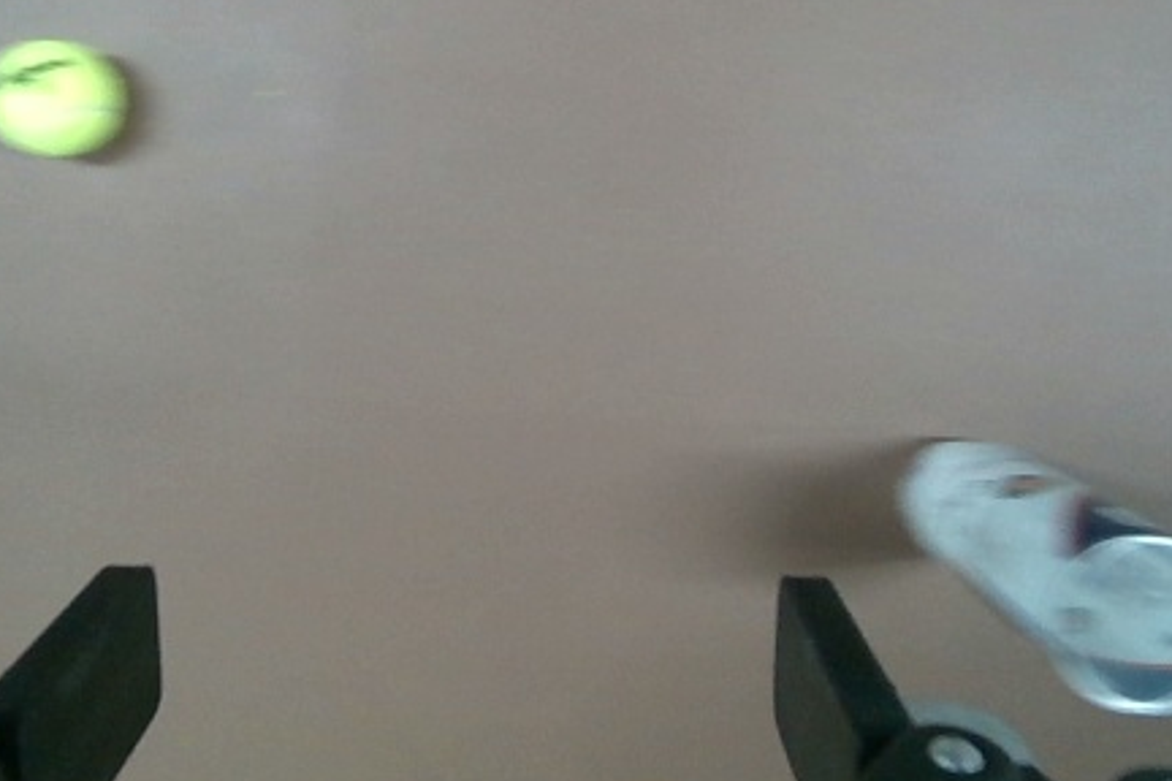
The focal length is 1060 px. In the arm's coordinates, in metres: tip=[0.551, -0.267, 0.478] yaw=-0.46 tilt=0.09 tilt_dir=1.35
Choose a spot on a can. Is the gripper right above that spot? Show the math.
Can: pixel (1143, 616)
Spot straight below the gripper: (538, 339)
Offset right in the image ~ 0.260 m
Offset up in the image ~ -0.106 m
Image right, in the arm's axes = (cos(yaw), sin(yaw)) = (cos(-0.46), sin(-0.46)) = (0.896, -0.444)
Image up, in the arm's axes = (-sin(yaw), cos(yaw)) = (0.444, 0.896)
Move = offset right * image right + offset up * image up = 0.260 * (0.896, -0.444) + (-0.106) * (0.444, 0.896) = (0.186, -0.210) m
Target = tip + move = (0.551, -0.267) + (0.186, -0.210) = (0.737, -0.477) m
Length of the move = sqrt(0.186**2 + (-0.210)**2) = 0.281 m
Lined up (within 0.02 m)? 0.281 >= 0.02, so no
